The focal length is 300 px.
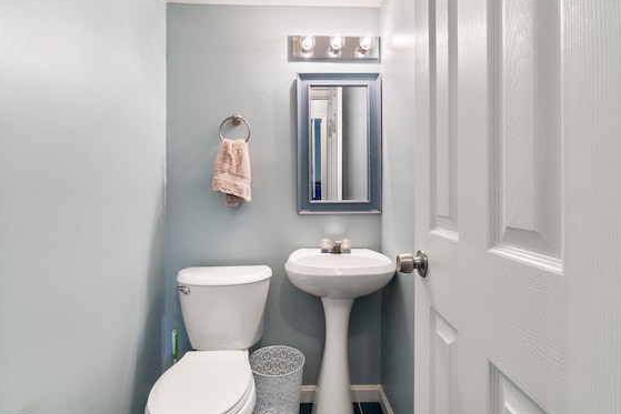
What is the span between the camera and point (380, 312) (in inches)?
67.4

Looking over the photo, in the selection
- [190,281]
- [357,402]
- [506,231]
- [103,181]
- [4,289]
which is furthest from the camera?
[357,402]

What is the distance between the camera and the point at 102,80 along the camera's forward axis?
3.52 ft

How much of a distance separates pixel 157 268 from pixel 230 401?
0.80 metres

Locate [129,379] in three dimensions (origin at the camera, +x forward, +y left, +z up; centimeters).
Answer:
(128, 78, -73)

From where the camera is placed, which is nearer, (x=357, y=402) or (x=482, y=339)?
(x=482, y=339)

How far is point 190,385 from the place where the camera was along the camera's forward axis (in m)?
1.13

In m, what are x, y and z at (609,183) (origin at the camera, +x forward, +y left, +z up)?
(0.27, -0.26, 0.02)

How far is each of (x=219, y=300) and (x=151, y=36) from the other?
4.37 feet

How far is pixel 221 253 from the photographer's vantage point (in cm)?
166

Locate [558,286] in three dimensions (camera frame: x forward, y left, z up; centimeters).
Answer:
(33, -27, -9)

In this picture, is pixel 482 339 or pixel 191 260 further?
pixel 191 260

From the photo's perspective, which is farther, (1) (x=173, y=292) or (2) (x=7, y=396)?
(1) (x=173, y=292)

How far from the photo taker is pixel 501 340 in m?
0.43

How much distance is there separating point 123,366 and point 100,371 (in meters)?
0.17

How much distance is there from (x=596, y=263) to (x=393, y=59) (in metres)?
1.42

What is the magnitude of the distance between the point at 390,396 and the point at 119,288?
1370 millimetres

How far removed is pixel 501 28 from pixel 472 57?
0.06 m

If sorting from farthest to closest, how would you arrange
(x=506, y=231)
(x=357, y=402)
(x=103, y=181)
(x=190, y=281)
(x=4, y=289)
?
(x=357, y=402) > (x=190, y=281) > (x=103, y=181) > (x=4, y=289) > (x=506, y=231)

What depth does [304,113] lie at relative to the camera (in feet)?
5.44

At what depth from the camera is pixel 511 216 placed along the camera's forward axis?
1.36 ft

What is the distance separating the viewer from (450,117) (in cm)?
58

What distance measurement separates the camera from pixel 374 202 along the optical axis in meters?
1.69
